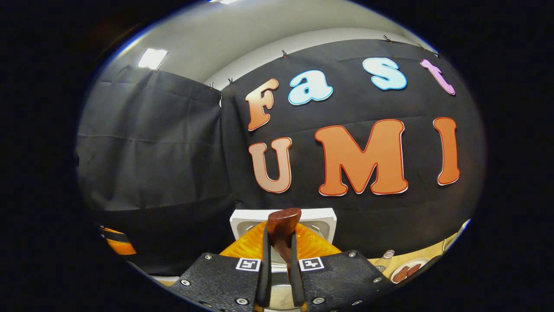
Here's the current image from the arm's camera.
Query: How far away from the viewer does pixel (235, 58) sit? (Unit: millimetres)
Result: The camera is separated from pixel (235, 58) by 1048 millimetres.
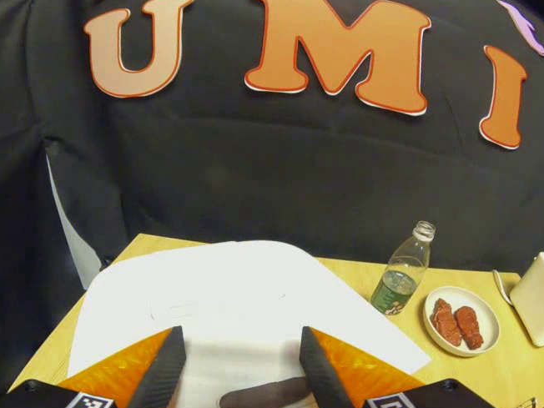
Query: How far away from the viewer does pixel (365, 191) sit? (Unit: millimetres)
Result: The camera is separated from pixel (365, 191) by 562 millimetres.
